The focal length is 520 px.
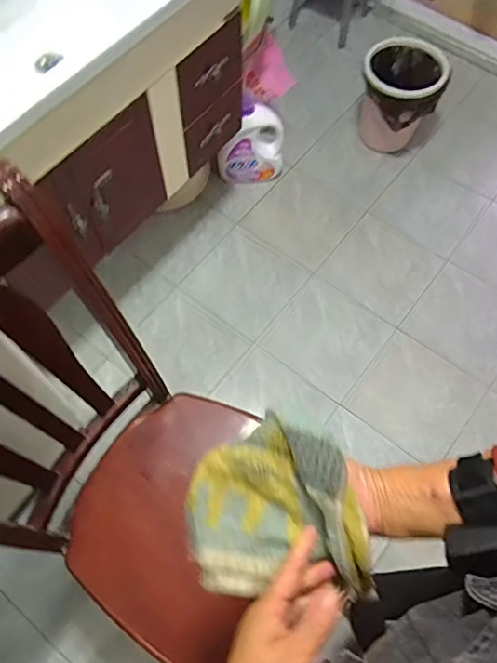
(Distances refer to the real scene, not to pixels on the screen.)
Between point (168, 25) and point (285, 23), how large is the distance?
130.5cm

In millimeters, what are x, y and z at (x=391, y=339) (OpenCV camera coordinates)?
(423, 26, 1552)

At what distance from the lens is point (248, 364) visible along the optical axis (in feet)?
4.94

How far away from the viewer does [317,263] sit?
5.537 feet

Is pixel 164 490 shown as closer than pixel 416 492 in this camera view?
No

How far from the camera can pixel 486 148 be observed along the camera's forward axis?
1852 mm

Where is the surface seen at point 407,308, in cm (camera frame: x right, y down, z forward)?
(48.2, -6.9, 159.9)

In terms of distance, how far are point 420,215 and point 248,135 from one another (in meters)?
0.62

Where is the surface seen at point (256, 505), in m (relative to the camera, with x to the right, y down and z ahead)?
(0.007, 0.159, 0.469)

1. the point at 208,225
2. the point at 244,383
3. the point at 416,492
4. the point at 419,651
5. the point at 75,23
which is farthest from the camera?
the point at 208,225

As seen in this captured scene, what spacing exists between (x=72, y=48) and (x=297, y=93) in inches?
44.93

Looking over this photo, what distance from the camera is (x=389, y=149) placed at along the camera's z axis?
1807 millimetres

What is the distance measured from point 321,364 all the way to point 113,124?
84.4 cm

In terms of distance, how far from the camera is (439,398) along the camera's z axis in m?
1.47

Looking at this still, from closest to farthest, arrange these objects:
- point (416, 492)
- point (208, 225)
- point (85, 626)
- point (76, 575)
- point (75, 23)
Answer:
point (416, 492) < point (76, 575) < point (75, 23) < point (85, 626) < point (208, 225)

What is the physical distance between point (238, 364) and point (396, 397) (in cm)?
45.7

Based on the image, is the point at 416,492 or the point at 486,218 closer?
the point at 416,492

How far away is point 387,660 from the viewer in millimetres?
310

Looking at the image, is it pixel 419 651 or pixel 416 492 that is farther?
pixel 416 492

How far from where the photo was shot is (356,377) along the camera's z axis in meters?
1.51

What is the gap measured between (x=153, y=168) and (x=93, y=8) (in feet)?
1.08

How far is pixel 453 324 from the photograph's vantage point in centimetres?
159.3

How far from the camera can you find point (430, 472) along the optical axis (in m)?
0.44
